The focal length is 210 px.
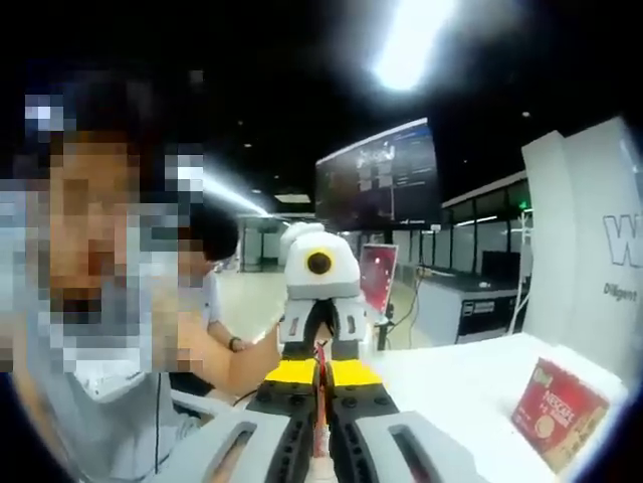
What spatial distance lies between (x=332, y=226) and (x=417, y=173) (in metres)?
0.434

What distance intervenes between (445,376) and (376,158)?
0.740 m

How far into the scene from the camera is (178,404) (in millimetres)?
380

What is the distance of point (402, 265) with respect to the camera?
15.760 feet

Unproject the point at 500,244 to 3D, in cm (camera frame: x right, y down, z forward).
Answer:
(304.4, -26.8, 267.8)

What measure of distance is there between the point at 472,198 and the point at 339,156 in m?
3.891

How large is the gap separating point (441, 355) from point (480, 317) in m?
1.736

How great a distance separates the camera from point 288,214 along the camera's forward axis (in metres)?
4.859

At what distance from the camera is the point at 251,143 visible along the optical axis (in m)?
2.618

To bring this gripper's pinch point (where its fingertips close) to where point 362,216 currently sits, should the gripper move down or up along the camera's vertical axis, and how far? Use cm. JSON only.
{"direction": "up", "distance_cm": 20.9}

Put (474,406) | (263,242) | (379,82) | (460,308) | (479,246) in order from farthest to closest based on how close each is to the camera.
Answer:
(263,242)
(479,246)
(460,308)
(379,82)
(474,406)

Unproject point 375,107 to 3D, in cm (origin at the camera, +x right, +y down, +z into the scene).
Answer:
(56.1, -162.8, 179.0)

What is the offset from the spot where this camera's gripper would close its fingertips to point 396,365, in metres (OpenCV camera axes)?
(0.223, 0.282, 0.459)

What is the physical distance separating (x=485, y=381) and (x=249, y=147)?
11.323 feet

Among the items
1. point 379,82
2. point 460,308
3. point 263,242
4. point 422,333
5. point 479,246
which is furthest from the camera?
point 263,242

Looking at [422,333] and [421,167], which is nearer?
[421,167]

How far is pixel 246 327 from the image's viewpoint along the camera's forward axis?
2611 mm

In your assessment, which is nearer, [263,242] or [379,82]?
[379,82]

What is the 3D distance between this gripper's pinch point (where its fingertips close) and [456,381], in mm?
567

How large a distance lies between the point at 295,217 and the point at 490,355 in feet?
15.544

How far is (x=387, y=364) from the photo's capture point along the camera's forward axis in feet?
1.961

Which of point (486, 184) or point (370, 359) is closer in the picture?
point (370, 359)

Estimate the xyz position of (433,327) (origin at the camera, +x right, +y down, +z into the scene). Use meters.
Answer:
(1.367, 0.837, 2.274)

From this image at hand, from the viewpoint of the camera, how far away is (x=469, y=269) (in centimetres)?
354.9

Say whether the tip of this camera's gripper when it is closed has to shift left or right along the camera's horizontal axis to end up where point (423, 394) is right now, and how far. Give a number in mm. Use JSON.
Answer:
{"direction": "right", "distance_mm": 247}

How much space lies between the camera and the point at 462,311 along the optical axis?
1773mm

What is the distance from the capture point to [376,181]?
67.1 centimetres
